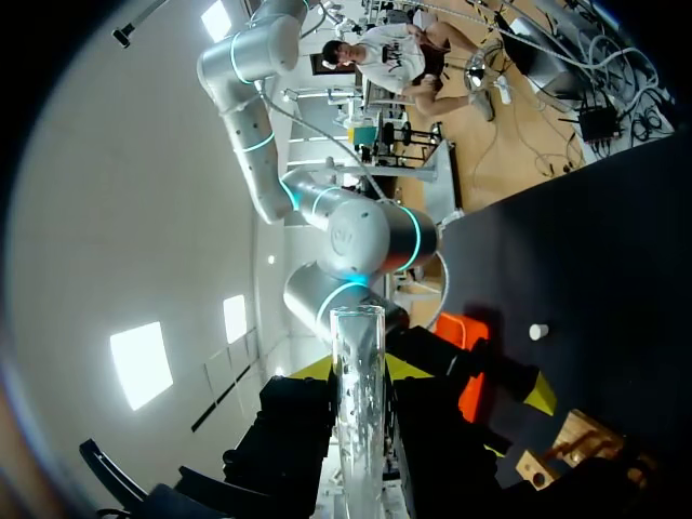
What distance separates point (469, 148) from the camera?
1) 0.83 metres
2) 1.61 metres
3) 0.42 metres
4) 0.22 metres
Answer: 2
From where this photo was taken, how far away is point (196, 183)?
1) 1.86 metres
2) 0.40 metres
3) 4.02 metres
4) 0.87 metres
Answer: 1
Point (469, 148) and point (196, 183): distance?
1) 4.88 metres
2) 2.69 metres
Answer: 2
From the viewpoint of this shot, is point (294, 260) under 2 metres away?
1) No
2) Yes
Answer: 1
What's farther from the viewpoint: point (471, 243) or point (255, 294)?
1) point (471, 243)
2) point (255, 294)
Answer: 2
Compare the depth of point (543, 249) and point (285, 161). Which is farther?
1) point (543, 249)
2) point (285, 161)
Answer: 2
